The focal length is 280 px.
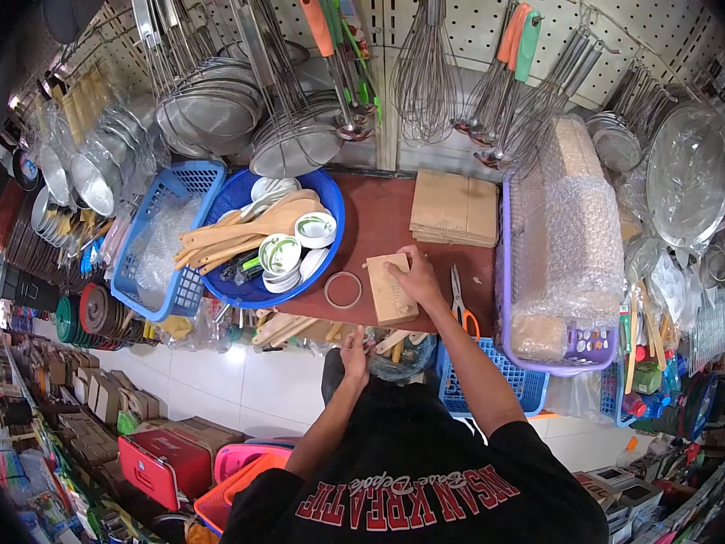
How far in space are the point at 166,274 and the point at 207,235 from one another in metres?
0.253

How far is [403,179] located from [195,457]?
1414 millimetres

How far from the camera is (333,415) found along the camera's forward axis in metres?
0.472

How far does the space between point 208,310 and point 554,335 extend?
1.153m

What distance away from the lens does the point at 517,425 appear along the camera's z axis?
4.115 feet

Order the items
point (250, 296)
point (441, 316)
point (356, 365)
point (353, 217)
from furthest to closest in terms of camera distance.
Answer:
point (353, 217)
point (250, 296)
point (356, 365)
point (441, 316)

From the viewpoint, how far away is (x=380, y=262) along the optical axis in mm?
566

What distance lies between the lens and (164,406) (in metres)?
1.355

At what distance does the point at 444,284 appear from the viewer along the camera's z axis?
2.023 feet

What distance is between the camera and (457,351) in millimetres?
442

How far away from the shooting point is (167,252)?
25.08 inches

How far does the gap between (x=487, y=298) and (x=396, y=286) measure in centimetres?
24.5

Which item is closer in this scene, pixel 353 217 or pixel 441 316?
pixel 441 316

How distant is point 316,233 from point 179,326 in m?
0.783

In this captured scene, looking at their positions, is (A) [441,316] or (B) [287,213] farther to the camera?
(B) [287,213]

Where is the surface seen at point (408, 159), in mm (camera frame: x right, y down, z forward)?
(123, -309, 716)

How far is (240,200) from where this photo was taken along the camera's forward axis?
24.96 inches

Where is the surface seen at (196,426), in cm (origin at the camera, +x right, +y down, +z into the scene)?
(-96.0, 87.8, 120.8)

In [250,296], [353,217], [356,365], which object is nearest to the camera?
[356,365]

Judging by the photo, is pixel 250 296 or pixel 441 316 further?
pixel 250 296

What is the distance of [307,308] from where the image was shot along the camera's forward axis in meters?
0.642

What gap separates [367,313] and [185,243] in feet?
1.388

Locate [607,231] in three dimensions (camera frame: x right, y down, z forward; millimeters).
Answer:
(327, -56, 262)
